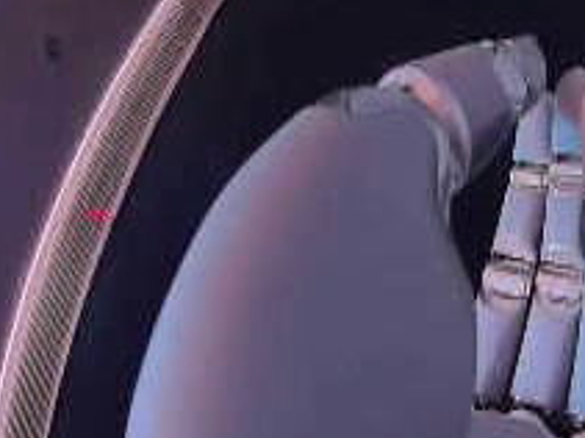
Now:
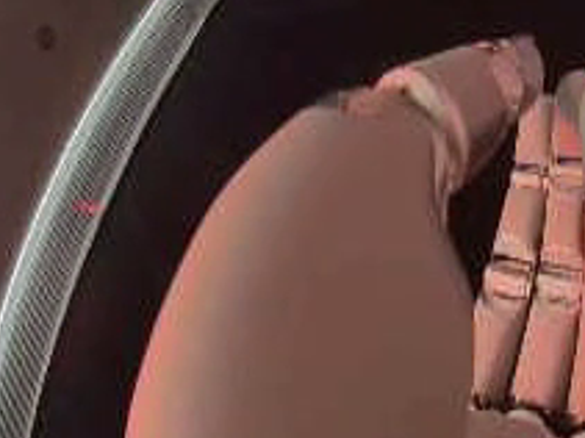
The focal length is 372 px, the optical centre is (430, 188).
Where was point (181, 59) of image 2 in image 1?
[185, 65]
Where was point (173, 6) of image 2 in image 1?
[177, 12]
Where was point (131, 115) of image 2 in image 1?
[137, 121]
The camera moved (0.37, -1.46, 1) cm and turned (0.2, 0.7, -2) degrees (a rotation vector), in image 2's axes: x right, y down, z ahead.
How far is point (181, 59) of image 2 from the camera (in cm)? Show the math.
Match in image 1: (185, 65)
Lens distortion: too large to triangulate
Depth ~ 123.6 cm
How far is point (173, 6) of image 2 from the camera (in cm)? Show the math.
Match in image 1: (177, 12)
Lens distortion: too large to triangulate
Depth ~ 117.8 cm
